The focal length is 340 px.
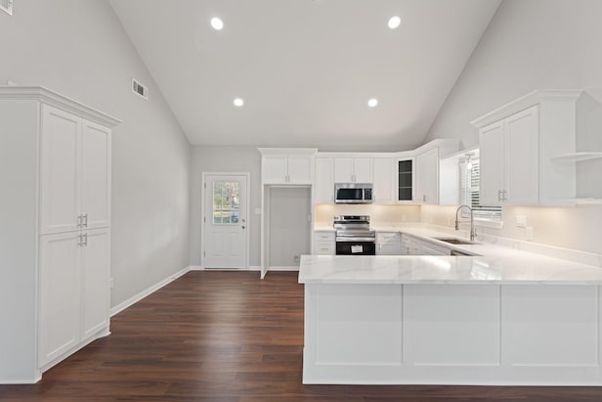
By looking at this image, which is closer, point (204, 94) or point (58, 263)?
point (58, 263)

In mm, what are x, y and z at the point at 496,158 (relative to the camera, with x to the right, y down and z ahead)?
(2010, -430, 3465)

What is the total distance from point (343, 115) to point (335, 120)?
19cm

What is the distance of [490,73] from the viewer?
4.33m

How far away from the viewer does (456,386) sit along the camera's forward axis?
2539 millimetres

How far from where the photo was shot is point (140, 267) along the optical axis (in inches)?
191

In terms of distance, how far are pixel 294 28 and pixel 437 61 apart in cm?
214

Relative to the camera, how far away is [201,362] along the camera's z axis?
2.96m

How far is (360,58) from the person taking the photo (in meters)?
4.94

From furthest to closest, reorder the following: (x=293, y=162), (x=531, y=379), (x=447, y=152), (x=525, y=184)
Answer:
(x=293, y=162) → (x=447, y=152) → (x=525, y=184) → (x=531, y=379)

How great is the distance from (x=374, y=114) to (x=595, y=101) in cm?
356

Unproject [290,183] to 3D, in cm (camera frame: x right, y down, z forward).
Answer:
(-19, -33, 631)

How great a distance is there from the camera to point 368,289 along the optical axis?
2555mm

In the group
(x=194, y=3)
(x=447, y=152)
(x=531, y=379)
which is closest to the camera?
(x=531, y=379)

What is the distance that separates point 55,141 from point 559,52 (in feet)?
14.7

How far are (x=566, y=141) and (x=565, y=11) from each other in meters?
1.21

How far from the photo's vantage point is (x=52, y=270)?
9.04 ft

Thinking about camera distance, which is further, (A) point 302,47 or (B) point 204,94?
(B) point 204,94

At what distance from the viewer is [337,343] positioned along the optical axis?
101 inches

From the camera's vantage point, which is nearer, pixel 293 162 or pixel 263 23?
pixel 263 23

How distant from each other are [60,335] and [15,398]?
0.51m

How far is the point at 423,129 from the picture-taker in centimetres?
641

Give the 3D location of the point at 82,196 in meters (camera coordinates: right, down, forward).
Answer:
(-1.97, -0.04, 3.09)
